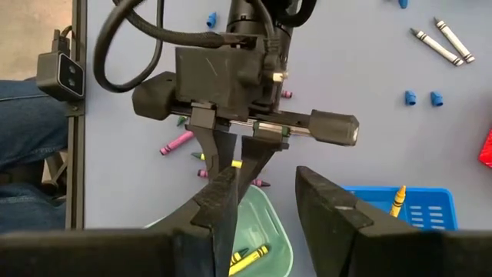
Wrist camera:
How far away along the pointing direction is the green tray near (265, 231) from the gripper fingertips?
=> In the gripper's forward direction, the gap from the tips to the green tray near (265, 231) measures 14.7cm.
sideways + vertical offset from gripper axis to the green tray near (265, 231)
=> To line the gripper up with the green tray near (265, 231) in its own frame, it should move 1.3cm right and 15.7cm down.
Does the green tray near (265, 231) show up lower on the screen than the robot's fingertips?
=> Yes.
